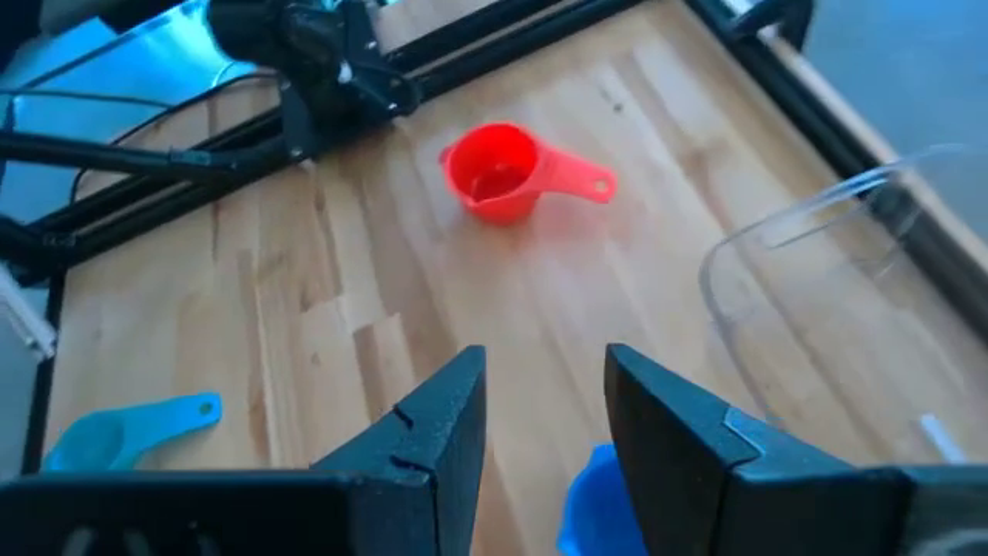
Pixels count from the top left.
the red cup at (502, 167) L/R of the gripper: left
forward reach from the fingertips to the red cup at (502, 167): 35.6 cm
